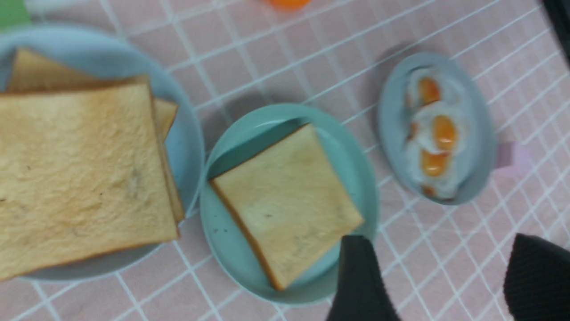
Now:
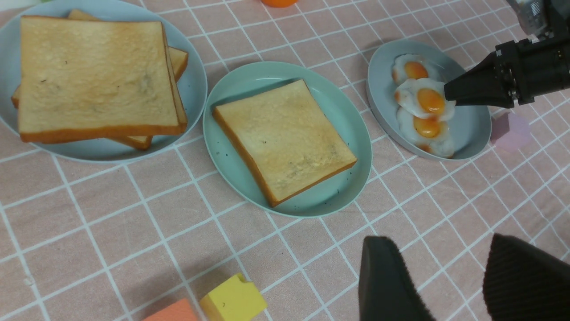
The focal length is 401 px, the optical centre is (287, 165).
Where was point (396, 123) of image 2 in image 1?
[404, 161]
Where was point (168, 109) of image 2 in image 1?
[165, 216]
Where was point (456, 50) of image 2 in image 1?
[467, 54]
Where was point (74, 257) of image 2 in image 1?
out of view
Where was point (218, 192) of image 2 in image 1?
[217, 278]
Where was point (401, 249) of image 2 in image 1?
[398, 309]
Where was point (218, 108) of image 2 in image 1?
[218, 180]
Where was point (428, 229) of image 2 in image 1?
[423, 280]
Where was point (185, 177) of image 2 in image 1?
[180, 267]
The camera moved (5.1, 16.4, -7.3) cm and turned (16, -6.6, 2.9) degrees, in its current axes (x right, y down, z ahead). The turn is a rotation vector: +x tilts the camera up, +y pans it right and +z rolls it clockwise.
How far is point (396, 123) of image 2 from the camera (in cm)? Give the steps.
In image 1: (404, 161)
Lens distortion: small
Corrected for the turn = (404, 161) rotated by (-16, 6.6, -2.9) degrees = (464, 270)
Disparity in y = 270 - 123 = 147 px
Pixels from centre = 270 - 165 = 105 px
Depth = (focal length * move down - pixels from centre * move ahead) / disparity = (401 * 16.4 - 105 * (-7.3)) / 147 = (6576.4 - (-766.5)) / 147 = 7342.9 / 147 = 50.0 cm
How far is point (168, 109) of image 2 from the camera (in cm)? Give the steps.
In image 1: (165, 216)
Lens distortion: small
Corrected for the turn = (165, 216) rotated by (-16, 6.6, -2.9) degrees = (212, 339)
Disparity in y = 339 - 109 = 230 px
Pixels from centre = 339 - 165 = 174 px
Depth = (focal length * move down - pixels from centre * move ahead) / disparity = (401 * 16.4 - 174 * (-7.3)) / 230 = (6576.4 - (-1270.2)) / 230 = 7846.6 / 230 = 34.1 cm
